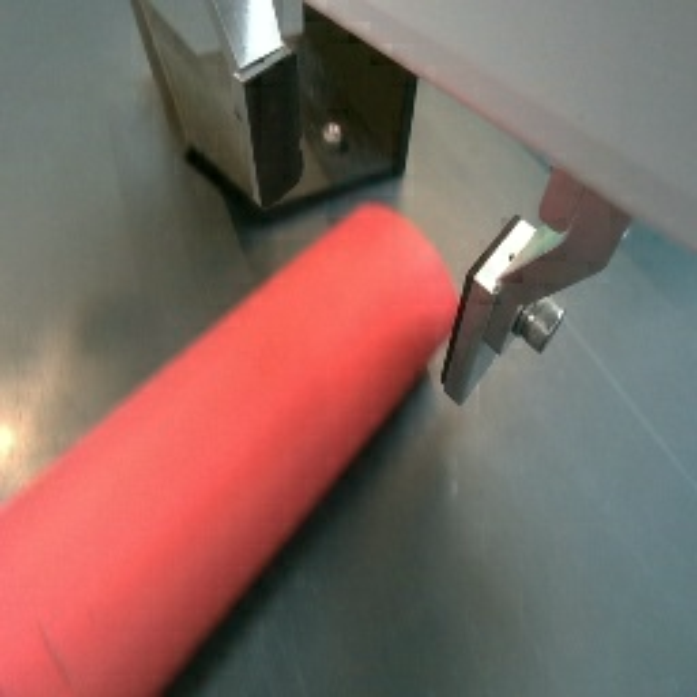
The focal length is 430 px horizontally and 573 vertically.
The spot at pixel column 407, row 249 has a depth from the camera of fourteen centimetres.
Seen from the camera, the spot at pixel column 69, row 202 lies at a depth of twenty centimetres.
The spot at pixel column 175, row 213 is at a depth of twenty centimetres.
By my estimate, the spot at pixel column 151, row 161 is twenty-two centimetres from the camera.
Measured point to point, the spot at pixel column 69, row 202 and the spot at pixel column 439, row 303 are eighteen centimetres apart.
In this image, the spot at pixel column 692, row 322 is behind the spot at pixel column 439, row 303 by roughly four centimetres.
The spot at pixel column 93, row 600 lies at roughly nine centimetres from the camera.
